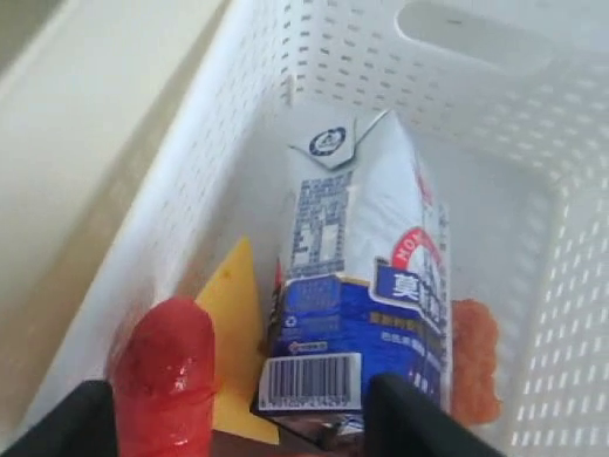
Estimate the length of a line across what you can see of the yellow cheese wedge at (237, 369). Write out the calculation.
Physical size: about 5.9 cm
Edges: (222, 261), (247, 438)
Size in the image = sqrt((247 - 222)^2 + (438 - 261)^2) = 179 px
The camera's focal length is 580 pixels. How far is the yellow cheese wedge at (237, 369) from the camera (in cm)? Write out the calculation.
Distance = focal length * physical size / size in the image = 580 * 5.9 / 179 = 19.1 cm
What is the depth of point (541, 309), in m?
0.223
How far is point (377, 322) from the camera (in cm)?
16.1
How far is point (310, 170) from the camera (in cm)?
19.5
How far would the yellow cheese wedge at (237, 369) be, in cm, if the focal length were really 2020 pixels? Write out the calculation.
Distance = focal length * physical size / size in the image = 2020 * 5.9 / 179 = 66.6 cm
